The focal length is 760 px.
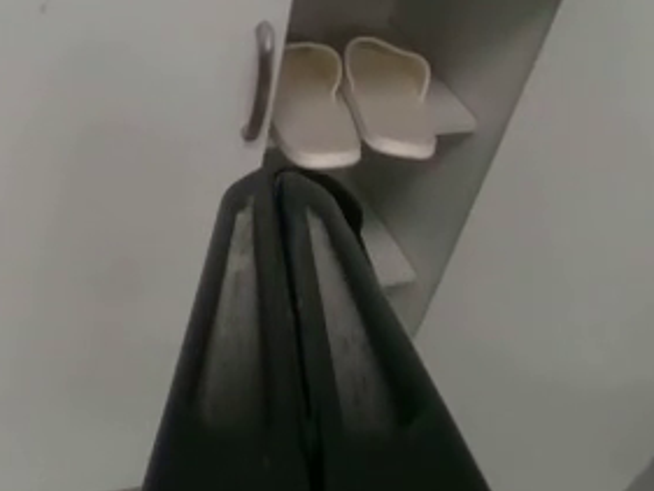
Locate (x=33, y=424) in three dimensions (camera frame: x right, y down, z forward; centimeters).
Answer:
(-25.8, 15.8, 64.3)

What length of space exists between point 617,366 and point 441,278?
18.5 cm

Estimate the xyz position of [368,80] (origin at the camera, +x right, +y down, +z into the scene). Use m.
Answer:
(0.034, -0.146, 0.681)

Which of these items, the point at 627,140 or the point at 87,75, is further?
the point at 627,140

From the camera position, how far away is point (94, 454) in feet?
2.355

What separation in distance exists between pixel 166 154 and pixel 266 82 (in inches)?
3.25

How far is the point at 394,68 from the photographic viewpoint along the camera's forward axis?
691 millimetres

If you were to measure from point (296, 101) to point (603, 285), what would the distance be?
0.961 ft

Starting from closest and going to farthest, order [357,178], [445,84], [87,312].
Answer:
1. [87,312]
2. [445,84]
3. [357,178]

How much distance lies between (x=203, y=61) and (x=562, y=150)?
312 millimetres

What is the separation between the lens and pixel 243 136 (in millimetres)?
517

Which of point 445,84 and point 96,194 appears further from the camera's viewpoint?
point 445,84

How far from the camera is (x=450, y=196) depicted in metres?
0.770

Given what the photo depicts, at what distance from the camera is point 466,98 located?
28.60 inches

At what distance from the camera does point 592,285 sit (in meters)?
0.669

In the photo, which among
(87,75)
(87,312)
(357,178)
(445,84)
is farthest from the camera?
(357,178)

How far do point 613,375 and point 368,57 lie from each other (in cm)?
34.7

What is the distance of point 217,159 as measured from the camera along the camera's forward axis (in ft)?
1.723

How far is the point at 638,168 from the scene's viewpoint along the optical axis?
0.600m

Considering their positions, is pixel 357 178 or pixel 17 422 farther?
pixel 357 178

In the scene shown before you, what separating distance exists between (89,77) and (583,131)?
1.243ft

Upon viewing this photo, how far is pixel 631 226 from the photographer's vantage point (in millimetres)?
624

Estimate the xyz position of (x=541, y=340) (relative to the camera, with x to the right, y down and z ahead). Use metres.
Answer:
(0.190, 0.086, 0.727)
